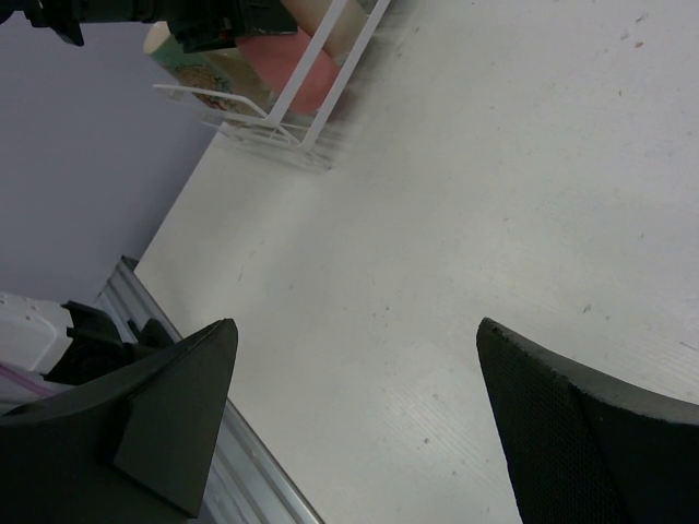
Operator: How far away from the viewer does the metal rail at 252,463 sit?
A. 172.4 centimetres B. 43.4 centimetres C. 86.5 centimetres D. 343.6 centimetres
Robot: B
Operator: Hey, which is nearer the camera, the surface at 572,209 or the surface at 44,176?
A. the surface at 572,209 B. the surface at 44,176
Robot: A
Operator: how far away is the surface at 579,443 from the camera in this shot
A. 14.9 centimetres B. 7.9 centimetres
Robot: B
Operator: What's the distance from my viewpoint to the surface at 660,293?
A. 41.9 centimetres B. 28.9 centimetres C. 60.7 centimetres
Robot: B
